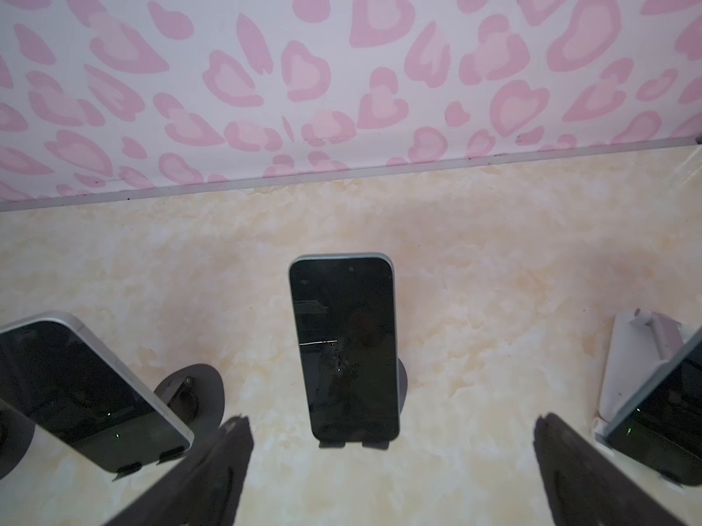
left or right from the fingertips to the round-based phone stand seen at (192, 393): left
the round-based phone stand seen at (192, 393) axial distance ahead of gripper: 16.0 cm
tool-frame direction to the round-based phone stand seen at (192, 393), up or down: down
